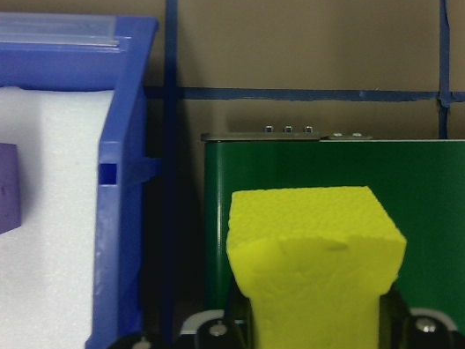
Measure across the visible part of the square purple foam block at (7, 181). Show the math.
Real size ≈ 6.0 cm
Edge pixels: (7, 144), (7, 231)
Size in the image = 231 − 144 = 87 px
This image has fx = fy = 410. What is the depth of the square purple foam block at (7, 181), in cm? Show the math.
Depth = focal length × real size ÷ size in the image = 410 × 6.0 ÷ 87 = 28.3 cm
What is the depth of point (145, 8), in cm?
33.8
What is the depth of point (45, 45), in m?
0.267
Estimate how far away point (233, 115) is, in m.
0.345
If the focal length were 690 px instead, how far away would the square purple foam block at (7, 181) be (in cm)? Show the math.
Depth = focal length × real size ÷ size in the image = 690 × 6.0 ÷ 87 = 47.6 cm
